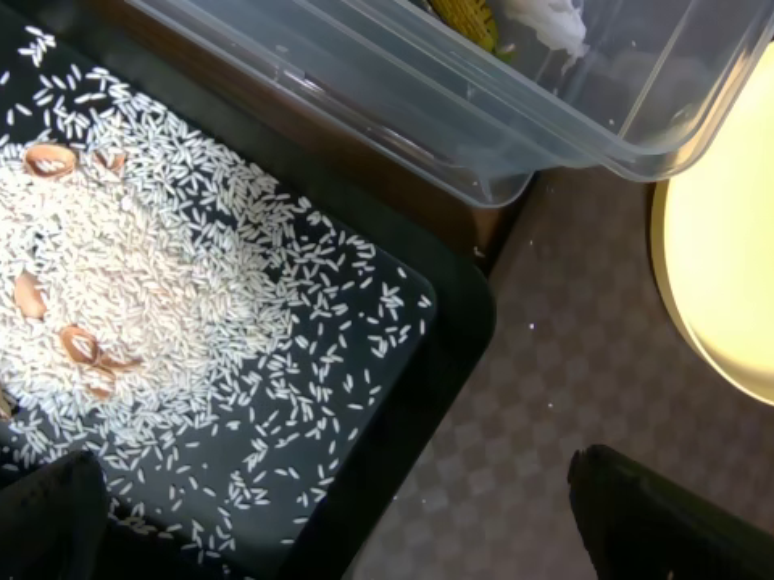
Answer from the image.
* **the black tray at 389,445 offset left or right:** 1.0in right
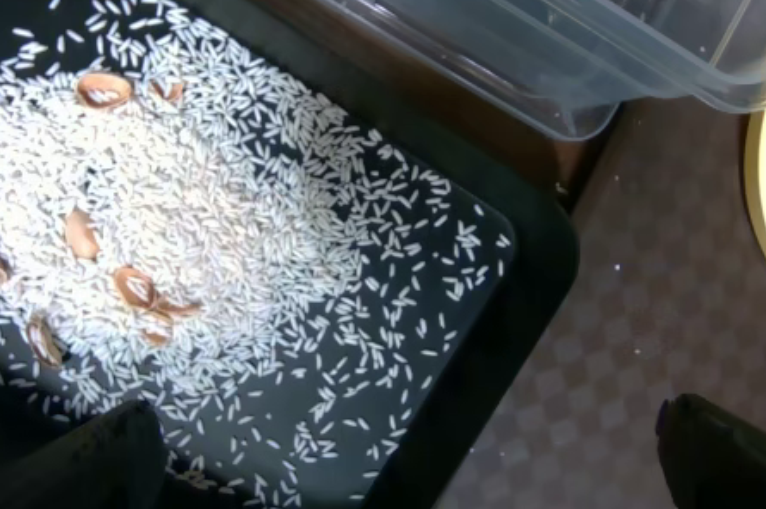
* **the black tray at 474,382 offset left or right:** 1.1in right
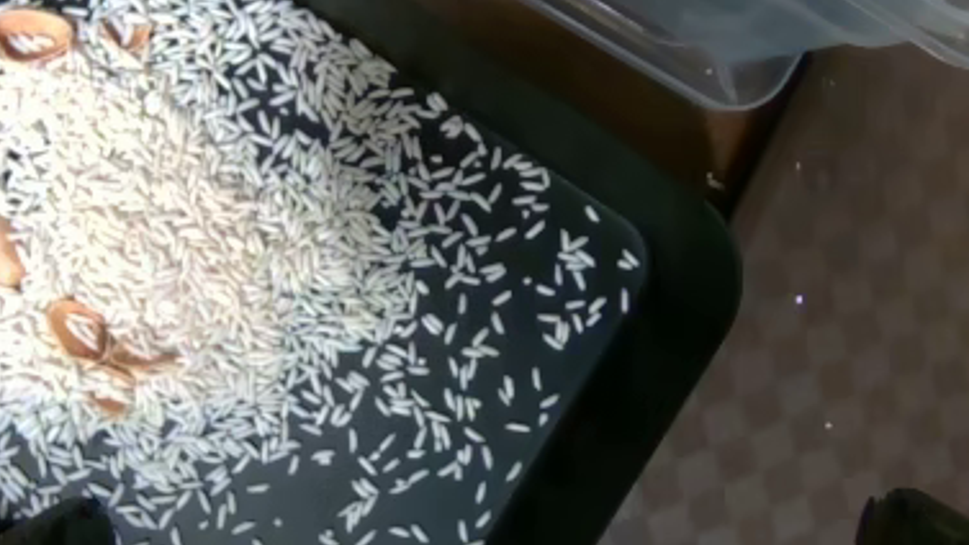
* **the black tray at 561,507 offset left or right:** 0.9in right
